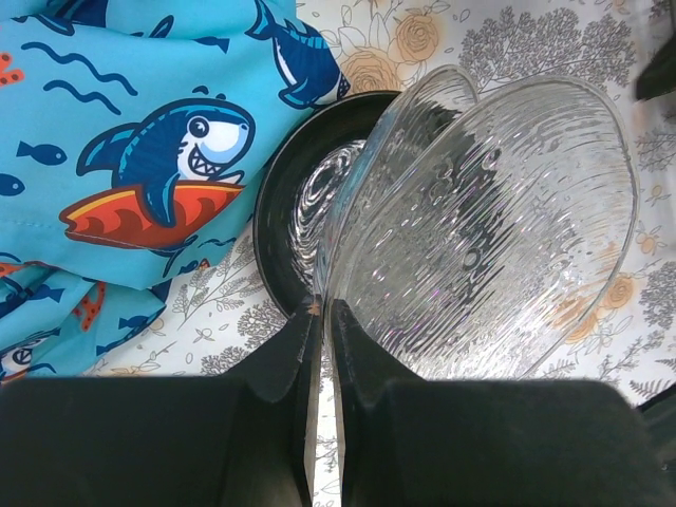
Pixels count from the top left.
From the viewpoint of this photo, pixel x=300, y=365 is 8.7 centimetres away.
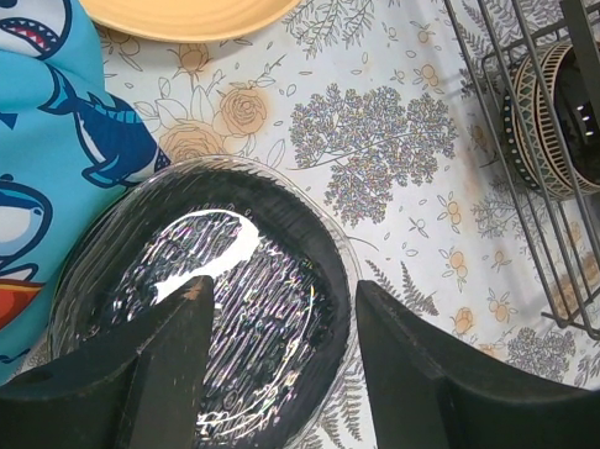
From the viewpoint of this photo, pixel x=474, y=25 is 35.8 centimetres away.
